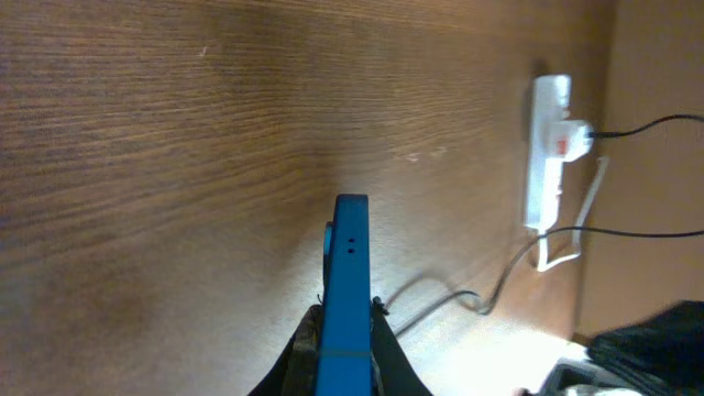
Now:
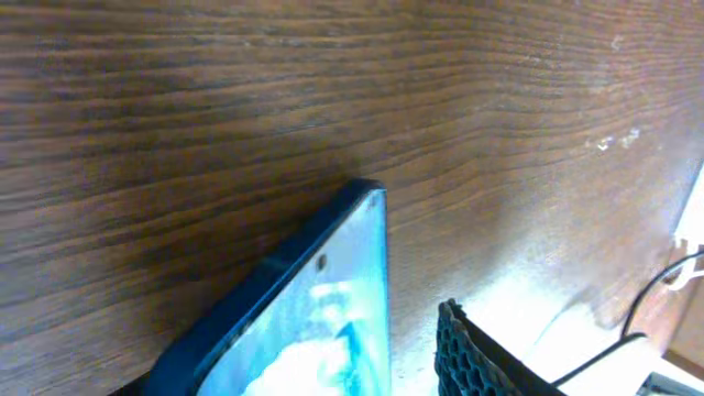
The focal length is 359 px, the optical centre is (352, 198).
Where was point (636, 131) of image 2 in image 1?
[442, 147]
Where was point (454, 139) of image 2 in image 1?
[277, 157]
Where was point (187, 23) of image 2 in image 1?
[99, 108]
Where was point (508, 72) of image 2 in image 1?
[310, 116]
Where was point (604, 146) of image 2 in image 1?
[414, 159]
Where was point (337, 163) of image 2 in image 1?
[195, 173]
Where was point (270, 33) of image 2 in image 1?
[144, 109]
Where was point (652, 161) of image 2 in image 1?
[470, 168]
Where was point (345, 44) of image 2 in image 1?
[190, 111]
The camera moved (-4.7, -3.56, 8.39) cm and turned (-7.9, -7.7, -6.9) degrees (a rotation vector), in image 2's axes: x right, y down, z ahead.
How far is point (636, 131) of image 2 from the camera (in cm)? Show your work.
Same point in image 1: (442, 147)
Lens distortion: small
With the camera's turn undone = (442, 147) rotated by (7.9, 7.7, 6.9) degrees = (508, 107)
Shift in x = 508 - 636 = -128 px
Pixels from centre = 508 - 352 = 156 px
Depth = (focal length * move right - pixels from centre * move ahead) / shift = (359 * (-4.7) - 156 * 8.39) / (-128) = (-1687.3 - 1308.84) / (-128) = -2996.14 / (-128) = 23.4 cm
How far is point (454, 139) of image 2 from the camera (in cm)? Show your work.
Same point in image 1: (277, 157)
Lens distortion: small
With the camera's turn undone = (277, 157) rotated by (7.9, 7.7, 6.9) degrees = (333, 101)
Shift in x = 333 - 454 = -121 px
Pixels from centre = 333 - 352 = -19 px
Depth = (focal length * move right - pixels from centre * move ahead) / shift = (359 * (-4.7) - (-19) * 8.39) / (-121) = (-1687.3 - (-159.41)) / (-121) = -1527.89 / (-121) = 12.6 cm
